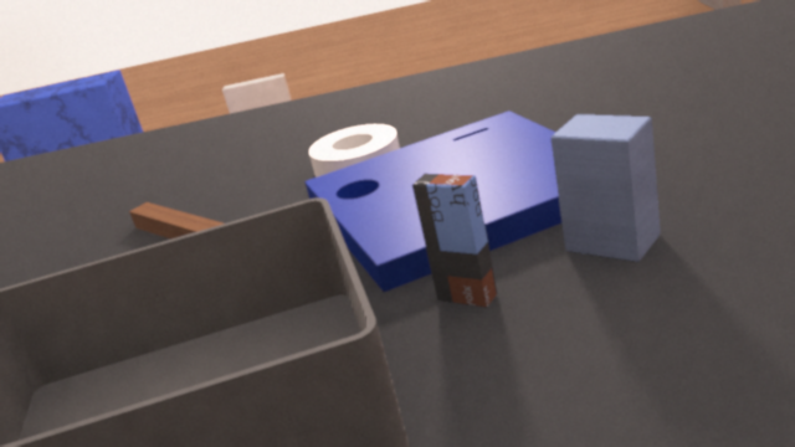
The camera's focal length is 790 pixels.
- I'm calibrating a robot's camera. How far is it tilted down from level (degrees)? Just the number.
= 26
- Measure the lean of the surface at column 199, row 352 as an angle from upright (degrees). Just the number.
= 90
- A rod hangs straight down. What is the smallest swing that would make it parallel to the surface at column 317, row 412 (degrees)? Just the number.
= 0
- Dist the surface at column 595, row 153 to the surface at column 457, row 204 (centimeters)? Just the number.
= 7.3
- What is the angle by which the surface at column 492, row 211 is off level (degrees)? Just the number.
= 0
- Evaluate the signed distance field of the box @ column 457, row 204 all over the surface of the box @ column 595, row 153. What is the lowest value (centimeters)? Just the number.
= 5.0
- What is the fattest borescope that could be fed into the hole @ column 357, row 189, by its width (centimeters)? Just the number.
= 2.9
